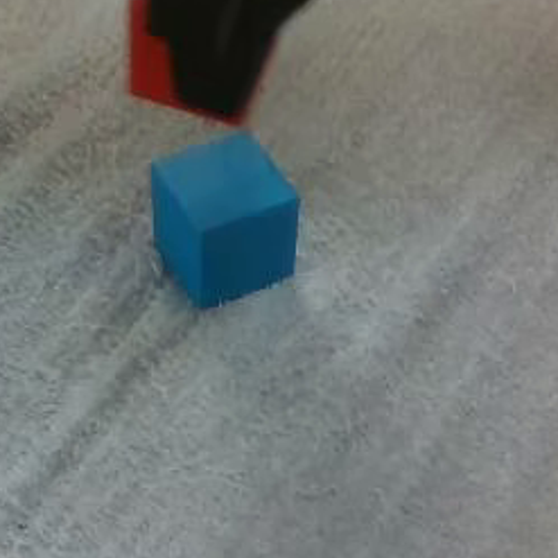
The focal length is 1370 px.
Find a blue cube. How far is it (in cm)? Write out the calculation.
Position in the image: (224, 218)
Edges: (197, 145), (252, 291)
Apparent span = sqrt((252 - 197)^2 + (291 - 145)^2) = 156 px
Real span ≈ 5.1 cm
Distance from the camera = focal length * real span / apparent span = 1370 * 5.1 / 156 = 44.8 cm
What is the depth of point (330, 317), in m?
0.452
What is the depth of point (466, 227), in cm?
48.3
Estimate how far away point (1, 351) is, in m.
0.433
